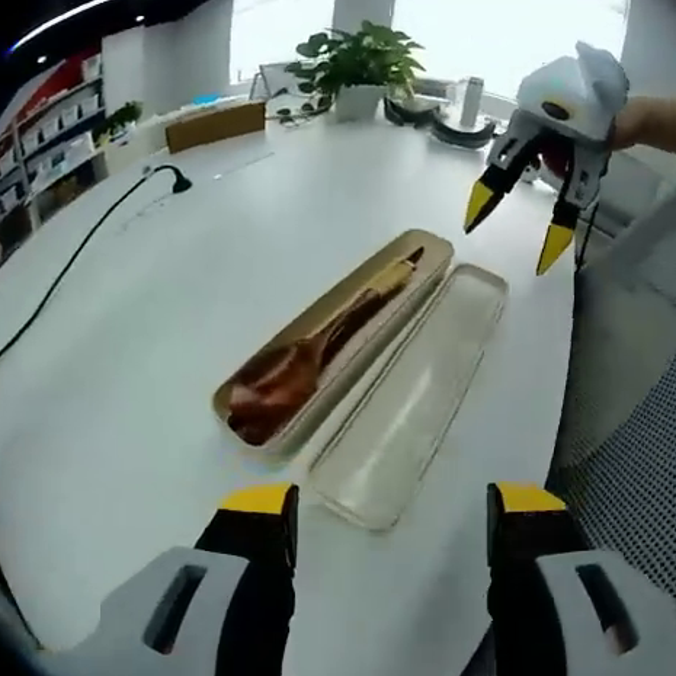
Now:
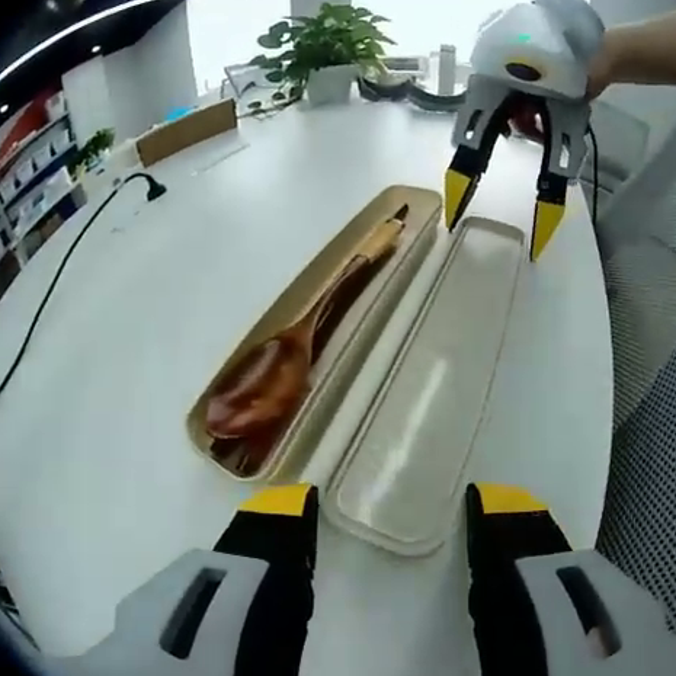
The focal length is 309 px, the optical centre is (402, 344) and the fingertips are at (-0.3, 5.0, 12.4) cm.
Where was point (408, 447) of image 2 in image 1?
[387, 440]
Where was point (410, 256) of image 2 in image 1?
[417, 294]
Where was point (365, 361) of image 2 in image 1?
[363, 374]
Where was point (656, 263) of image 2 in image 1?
[644, 304]
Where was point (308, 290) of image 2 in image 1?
[326, 310]
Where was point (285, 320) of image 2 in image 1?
[304, 332]
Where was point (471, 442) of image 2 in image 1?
[439, 444]
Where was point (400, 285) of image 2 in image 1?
[404, 317]
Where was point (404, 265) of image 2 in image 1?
[410, 301]
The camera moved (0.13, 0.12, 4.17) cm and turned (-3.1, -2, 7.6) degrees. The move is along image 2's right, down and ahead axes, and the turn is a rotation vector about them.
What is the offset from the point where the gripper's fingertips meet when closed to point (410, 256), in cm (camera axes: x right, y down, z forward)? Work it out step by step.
Match in image 1: (417, 294)
Lens distortion: too large to triangulate
Depth ≈ 19.1 cm
Right of the camera ≈ 0.5 cm
Down from the camera ≈ -5.6 cm
From the fingertips = (right, down, depth) - fingertips = (0.5, -5.6, 19.1) - (-0.3, 5.0, 12.4) = (0.8, -10.6, 6.7) cm
Between the fingers? no
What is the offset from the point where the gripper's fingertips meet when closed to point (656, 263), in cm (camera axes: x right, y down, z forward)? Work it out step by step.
Match in image 1: (644, 304)
Lens distortion: too large to triangulate
Depth ≈ 18.0 cm
Right of the camera ≈ 20.7 cm
Down from the camera ≈ -6.5 cm
From the fingertips = (right, down, depth) - fingertips = (20.7, -6.5, 18.0) - (-0.3, 5.0, 12.4) = (21.0, -11.5, 5.6) cm
Between the fingers? no
